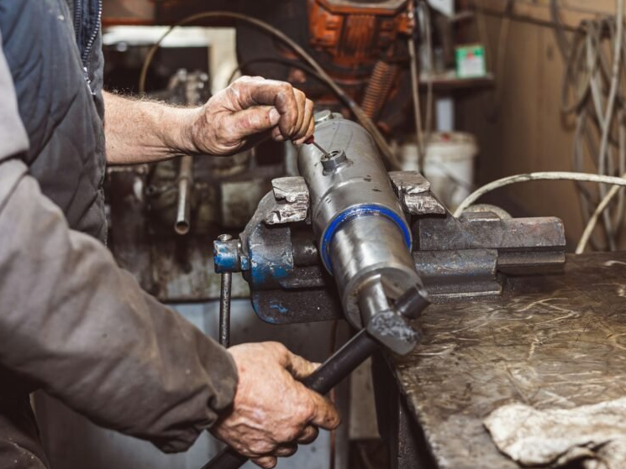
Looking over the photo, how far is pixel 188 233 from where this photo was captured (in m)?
2.07

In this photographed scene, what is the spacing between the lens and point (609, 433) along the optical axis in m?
0.76

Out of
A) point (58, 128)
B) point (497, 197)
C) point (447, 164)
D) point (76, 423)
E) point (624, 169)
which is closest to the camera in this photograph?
point (58, 128)

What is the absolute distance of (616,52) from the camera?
2.49m

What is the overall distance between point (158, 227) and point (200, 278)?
6.4 inches

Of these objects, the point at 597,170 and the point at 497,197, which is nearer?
the point at 597,170

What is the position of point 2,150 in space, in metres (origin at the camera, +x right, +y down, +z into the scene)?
(-0.27, -0.07, 0.76)

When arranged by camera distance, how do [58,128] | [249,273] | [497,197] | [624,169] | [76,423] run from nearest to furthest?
[58,128] < [249,273] < [76,423] < [624,169] < [497,197]

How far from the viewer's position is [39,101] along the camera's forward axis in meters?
0.98

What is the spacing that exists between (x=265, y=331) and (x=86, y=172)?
1.08 m

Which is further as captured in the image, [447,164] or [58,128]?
[447,164]

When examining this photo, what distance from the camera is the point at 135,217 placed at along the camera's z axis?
6.78 feet

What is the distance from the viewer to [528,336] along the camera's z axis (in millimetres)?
1071

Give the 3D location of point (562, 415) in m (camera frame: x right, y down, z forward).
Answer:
(0.25, 0.18, 0.82)

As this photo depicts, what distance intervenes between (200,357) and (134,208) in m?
1.19

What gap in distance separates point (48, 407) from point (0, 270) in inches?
58.2

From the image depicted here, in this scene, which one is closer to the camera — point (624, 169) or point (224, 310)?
point (224, 310)

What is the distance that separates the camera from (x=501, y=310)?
45.9 inches

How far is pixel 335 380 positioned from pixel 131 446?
1.31m

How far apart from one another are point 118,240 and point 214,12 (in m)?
0.70

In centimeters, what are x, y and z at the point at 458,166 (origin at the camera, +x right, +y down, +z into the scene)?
(53, -25, 307)

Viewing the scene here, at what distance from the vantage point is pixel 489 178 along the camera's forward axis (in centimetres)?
466

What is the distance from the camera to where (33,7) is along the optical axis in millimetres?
934
